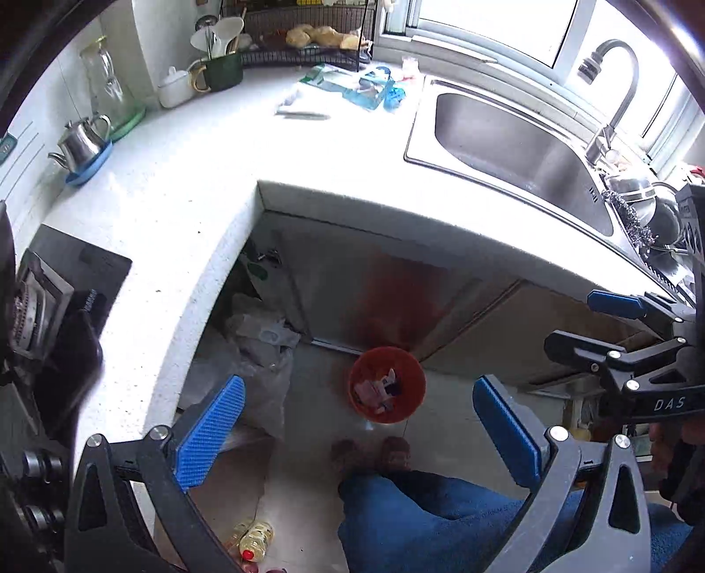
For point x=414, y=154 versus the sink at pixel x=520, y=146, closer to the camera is point x=414, y=154.
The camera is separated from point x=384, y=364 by eighty-three centimetres.
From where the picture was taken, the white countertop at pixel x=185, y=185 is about twenty-seven centimetres away.
